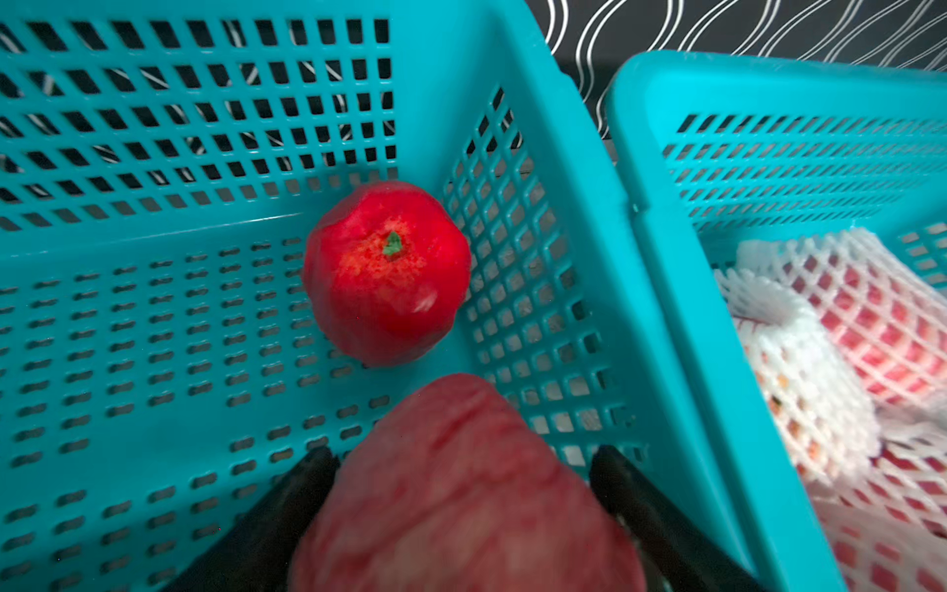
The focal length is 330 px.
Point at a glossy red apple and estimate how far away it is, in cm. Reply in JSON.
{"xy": [385, 272], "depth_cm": 11.7}
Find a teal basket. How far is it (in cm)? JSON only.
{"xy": [154, 307], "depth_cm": 15.7}
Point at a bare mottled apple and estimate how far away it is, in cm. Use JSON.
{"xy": [462, 506], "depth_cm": 6.5}
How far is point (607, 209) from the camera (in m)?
0.097
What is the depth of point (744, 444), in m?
0.074
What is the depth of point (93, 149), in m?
0.132
